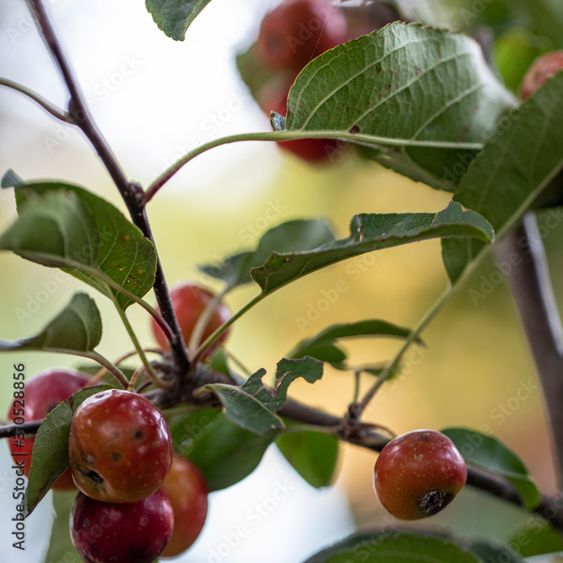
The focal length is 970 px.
Tell me how far into the scene the brown branch at (473, 475) sits, measured from the camera.
1: 0.261 meters
2: 0.159 meters

1

Find the depth of the red crabapple at (42, 406).
1: 0.121 meters
2: 0.253 meters

2

Could you estimate how far the green leaf at (371, 240) is from the camera?
1: 0.897 meters
2: 0.211 meters
3: 0.435 meters

2

What distance is there between the brown branch at (473, 475) and the green leaf at (371, 240)?
1: 0.040 meters
2: 0.083 meters
3: 0.172 meters

2

Camera-to-small red apple at (119, 446) range?
1: 0.211 meters
2: 0.109 meters

1

